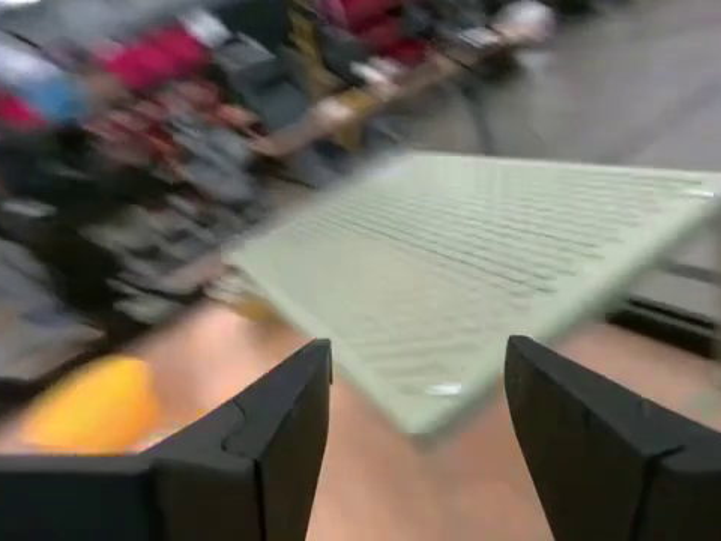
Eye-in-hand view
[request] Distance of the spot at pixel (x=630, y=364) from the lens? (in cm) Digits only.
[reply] 33.8
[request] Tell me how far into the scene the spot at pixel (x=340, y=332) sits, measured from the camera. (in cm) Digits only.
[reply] 24.8
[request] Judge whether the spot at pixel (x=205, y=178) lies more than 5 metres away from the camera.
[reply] No
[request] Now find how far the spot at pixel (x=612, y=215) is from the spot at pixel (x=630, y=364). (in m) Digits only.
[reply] 0.142
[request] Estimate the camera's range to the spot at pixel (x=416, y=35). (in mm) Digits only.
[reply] 3655
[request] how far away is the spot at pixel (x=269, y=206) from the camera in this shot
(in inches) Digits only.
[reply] 97.9
